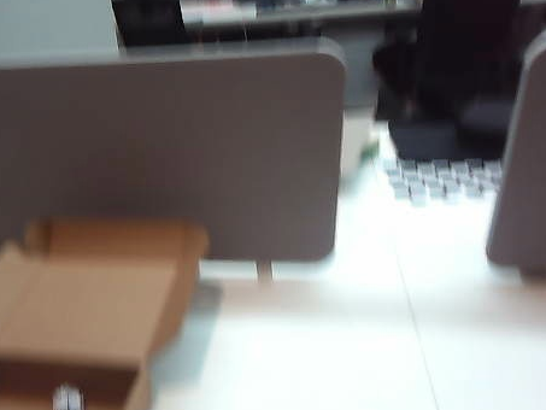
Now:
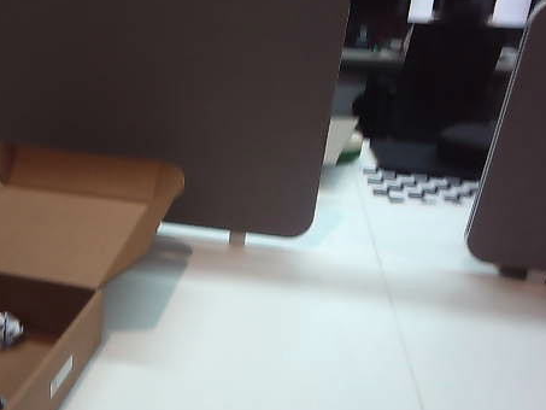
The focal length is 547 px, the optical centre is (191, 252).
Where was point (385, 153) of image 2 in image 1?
[404, 143]
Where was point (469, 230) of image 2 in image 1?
[488, 242]
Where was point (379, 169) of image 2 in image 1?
[399, 160]
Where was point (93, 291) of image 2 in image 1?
[139, 364]
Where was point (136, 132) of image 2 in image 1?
[158, 189]
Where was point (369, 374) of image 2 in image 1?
out of view
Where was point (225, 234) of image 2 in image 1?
[253, 268]
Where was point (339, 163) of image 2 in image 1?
[359, 164]
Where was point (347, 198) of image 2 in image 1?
[369, 203]
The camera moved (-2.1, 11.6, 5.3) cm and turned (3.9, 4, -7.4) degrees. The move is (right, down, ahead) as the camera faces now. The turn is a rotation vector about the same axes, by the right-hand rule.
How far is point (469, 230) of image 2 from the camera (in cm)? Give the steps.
Same point in image 1: (488, 242)
Lens distortion: small
Without the rotation = (488, 242) rotated by (-3.9, -4, 7.4) degrees = (438, 314)
Shift in y = 314 − 230 = 84 px
Pixels from centre = 314 − 252 = 62 px
Depth = (focal length × move down − pixels from centre × move ahead) / shift = (547 × 11.6 − 62 × 5.3) / 84 = (6345.2 − 328.6) / 84 = 6016.6 / 84 = 71.6 cm
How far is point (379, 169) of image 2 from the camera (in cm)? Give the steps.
Same point in image 1: (399, 160)
Lens distortion: small
Without the rotation = (399, 160) rotated by (-3.9, -4, 7.4) degrees = (362, 224)
Shift in y = 224 − 169 = 55 px
Pixels from centre = 224 − 252 = -28 px
Depth = (focal length × move down − pixels from centre × move ahead) / shift = (547 × 11.6 − (-28) × 5.3) / 55 = (6345.2 − (-148.4)) / 55 = 6493.6 / 55 = 118.1 cm
